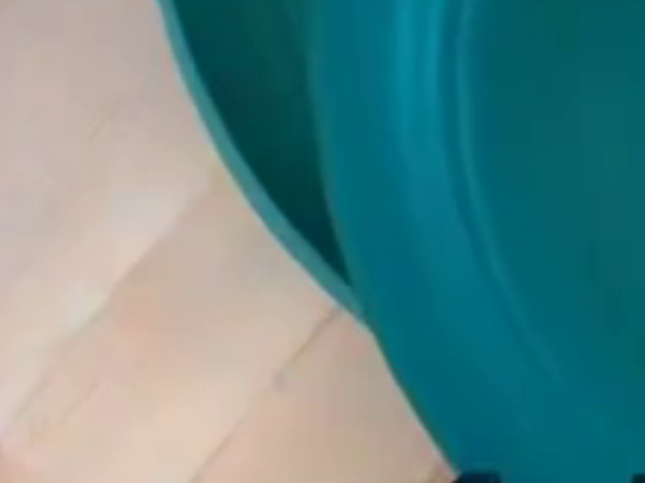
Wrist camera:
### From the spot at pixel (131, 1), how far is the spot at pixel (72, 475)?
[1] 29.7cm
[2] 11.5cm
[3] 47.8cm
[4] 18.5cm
2

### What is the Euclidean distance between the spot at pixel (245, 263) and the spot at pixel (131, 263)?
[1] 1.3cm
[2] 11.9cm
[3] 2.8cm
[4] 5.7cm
3

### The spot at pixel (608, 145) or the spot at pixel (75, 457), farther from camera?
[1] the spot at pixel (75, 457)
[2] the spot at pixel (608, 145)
1

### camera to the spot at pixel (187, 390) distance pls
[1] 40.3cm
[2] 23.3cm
2

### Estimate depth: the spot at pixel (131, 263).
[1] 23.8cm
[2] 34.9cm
1

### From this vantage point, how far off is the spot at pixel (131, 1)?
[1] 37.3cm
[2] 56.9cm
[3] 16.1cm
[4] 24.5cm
4

